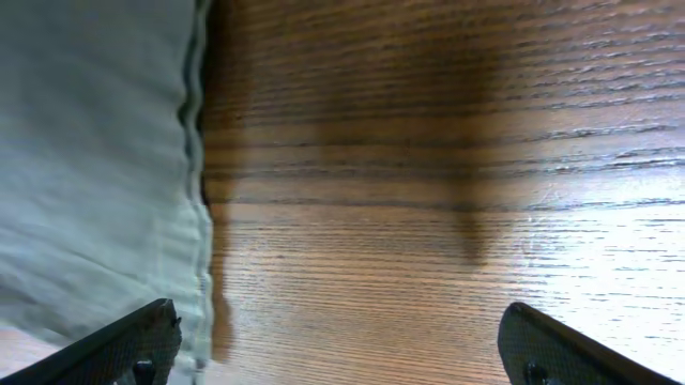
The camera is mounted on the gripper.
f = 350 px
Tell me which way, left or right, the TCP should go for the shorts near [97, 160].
left
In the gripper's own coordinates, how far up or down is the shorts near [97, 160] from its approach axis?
up 2.3cm
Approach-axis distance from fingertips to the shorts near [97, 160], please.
6.2cm
